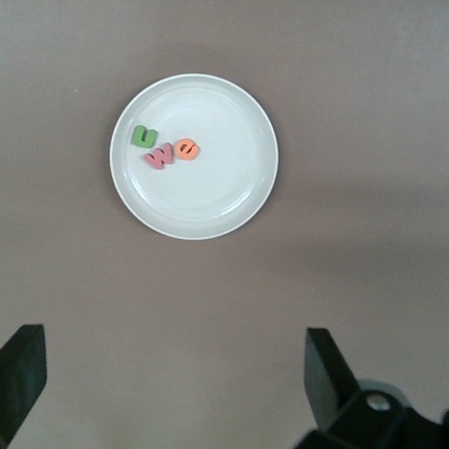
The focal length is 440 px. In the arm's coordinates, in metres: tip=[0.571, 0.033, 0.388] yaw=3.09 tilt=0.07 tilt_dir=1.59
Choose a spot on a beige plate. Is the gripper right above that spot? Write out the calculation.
Beige plate: at (229, 198)
Going straight down, the gripper lands at: (195, 168)
Error right in the picture ≈ 0.042 m
Error up in the picture ≈ -0.038 m
Picture right, in the arm's axes = (cos(yaw), sin(yaw)) = (cos(3.09), sin(3.09)) = (-0.999, 0.052)
Picture up, in the arm's axes = (-sin(yaw), cos(yaw)) = (-0.052, -0.999)
Move = error right · picture right + error up · picture up = 0.042 · (-0.999, 0.052) + (-0.038) · (-0.052, -0.999) = (-0.040, 0.040) m
New position = tip + move = (0.571, 0.033) + (-0.040, 0.040) = (0.531, 0.073) m
Distance to move = √((-0.040)² + 0.040²) = 0.057 m
Lined up (within 0.02 m)? 0.057 ≥ 0.02, so no
